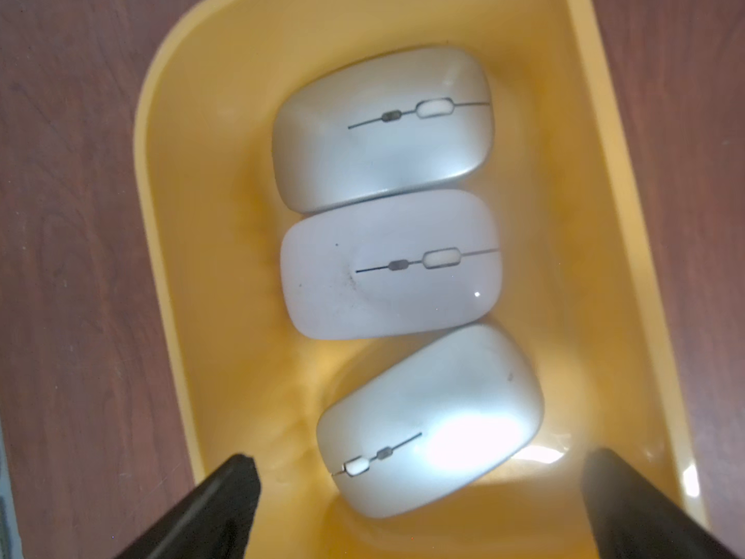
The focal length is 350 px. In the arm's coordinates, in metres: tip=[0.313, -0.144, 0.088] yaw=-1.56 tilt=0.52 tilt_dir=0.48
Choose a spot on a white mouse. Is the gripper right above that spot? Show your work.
White mouse: at (447, 414)
Going straight down, the gripper lands at: (456, 392)
Error right in the picture: about -0.004 m
Error up in the picture: about -0.008 m
Picture right, in the arm's axes = (cos(yaw), sin(yaw)) = (cos(-1.56), sin(-1.56)) = (0.011, -1.000)
Picture up, in the arm's axes = (-sin(yaw), cos(yaw)) = (1.000, 0.011)
Move = error right * picture right + error up * picture up = -0.004 * (0.011, -1.000) + (-0.008) * (1.000, 0.011) = (-0.008, 0.004) m
Target = tip + move = (0.313, -0.144) + (-0.008, 0.004) = (0.305, -0.140) m
Length of the move = sqrt((-0.008)^2 + 0.004^2) = 0.009 m
Lined up (within 0.02 m)? 0.009 < 0.02, so yes
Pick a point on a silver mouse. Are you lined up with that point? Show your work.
Silver mouse: at (385, 128)
Going straight down, the gripper lands at: (456, 392)
Error right in the picture: about -0.030 m
Error up in the picture: about 0.105 m
Picture right, in the arm's axes = (cos(yaw), sin(yaw)) = (cos(-1.56), sin(-1.56)) = (0.011, -1.000)
Picture up, in the arm's axes = (-sin(yaw), cos(yaw)) = (1.000, 0.011)
Move = error right * picture right + error up * picture up = -0.030 * (0.011, -1.000) + 0.105 * (1.000, 0.011) = (0.105, 0.031) m
Target = tip + move = (0.313, -0.144) + (0.105, 0.031) = (0.418, -0.113) m
Length of the move = sqrt(0.105^2 + 0.031^2) = 0.109 m
Lined up (within 0.02 m)? 0.109 >= 0.02, so no
